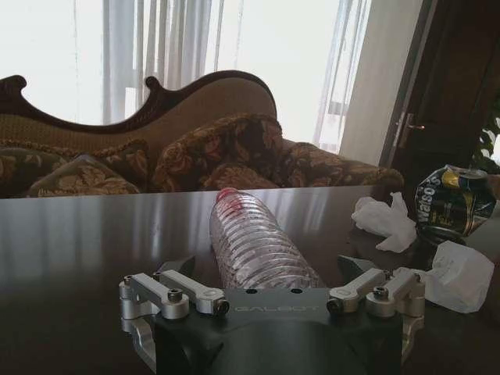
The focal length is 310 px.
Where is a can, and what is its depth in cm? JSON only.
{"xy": [455, 201], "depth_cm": 44.9}
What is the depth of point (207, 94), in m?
1.674
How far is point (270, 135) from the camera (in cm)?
165.5
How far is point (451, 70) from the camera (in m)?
2.040
